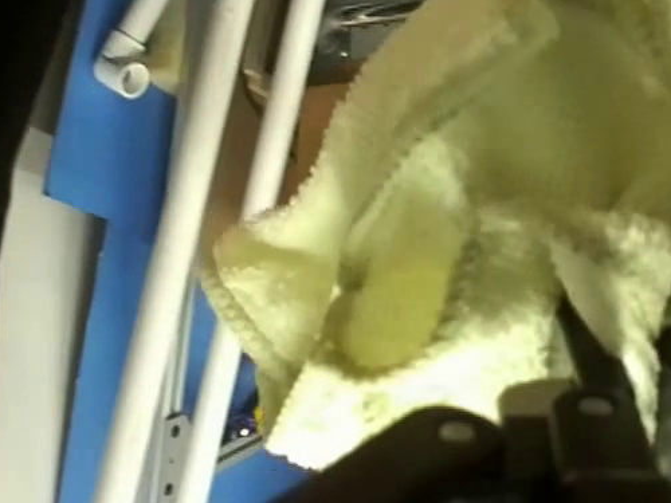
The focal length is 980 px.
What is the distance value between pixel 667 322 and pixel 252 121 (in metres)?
1.017

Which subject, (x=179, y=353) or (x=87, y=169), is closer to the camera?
(x=87, y=169)

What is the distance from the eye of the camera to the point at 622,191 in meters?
0.155

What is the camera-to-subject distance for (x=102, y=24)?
116.2cm

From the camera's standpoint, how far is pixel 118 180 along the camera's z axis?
1.224 metres

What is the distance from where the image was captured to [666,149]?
0.487 feet

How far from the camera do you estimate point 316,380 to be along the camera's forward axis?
0.177 meters

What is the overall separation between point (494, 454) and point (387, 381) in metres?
0.052

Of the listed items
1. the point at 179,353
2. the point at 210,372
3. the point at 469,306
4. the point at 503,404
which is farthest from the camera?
the point at 179,353

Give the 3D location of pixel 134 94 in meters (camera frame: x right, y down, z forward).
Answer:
(-0.232, -0.184, 1.177)

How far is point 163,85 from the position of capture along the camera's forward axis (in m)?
1.231

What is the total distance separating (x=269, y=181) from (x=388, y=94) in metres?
0.889

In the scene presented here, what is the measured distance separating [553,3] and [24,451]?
1.097 meters

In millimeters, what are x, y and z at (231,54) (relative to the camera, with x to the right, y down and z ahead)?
(-93, -180, 908)

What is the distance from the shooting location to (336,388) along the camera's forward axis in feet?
0.574

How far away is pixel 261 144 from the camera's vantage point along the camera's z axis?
1.051 m

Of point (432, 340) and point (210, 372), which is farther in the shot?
point (210, 372)

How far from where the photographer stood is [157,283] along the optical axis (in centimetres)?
87.7

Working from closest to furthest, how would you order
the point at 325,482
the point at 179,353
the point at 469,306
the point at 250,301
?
the point at 325,482 → the point at 469,306 → the point at 250,301 → the point at 179,353

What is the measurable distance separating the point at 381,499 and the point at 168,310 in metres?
0.784

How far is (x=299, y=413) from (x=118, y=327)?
3.643 ft

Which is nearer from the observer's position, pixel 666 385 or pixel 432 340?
pixel 666 385

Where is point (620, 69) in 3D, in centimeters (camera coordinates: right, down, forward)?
(4.6, -3.0, 15.5)
